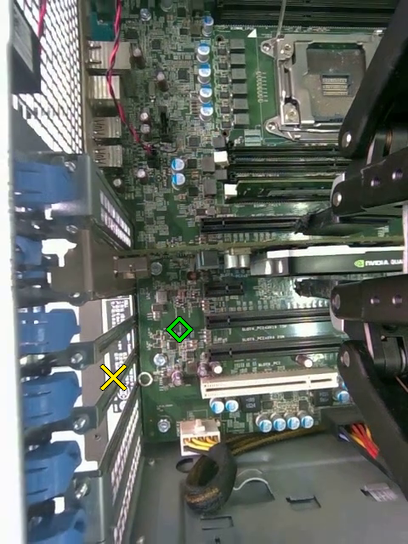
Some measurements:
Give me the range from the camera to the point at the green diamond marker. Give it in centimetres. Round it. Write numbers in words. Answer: twenty-two centimetres
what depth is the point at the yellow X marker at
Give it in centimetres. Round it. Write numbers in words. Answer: fourteen centimetres
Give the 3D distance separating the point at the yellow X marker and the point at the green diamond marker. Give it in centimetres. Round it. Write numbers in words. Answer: eight centimetres
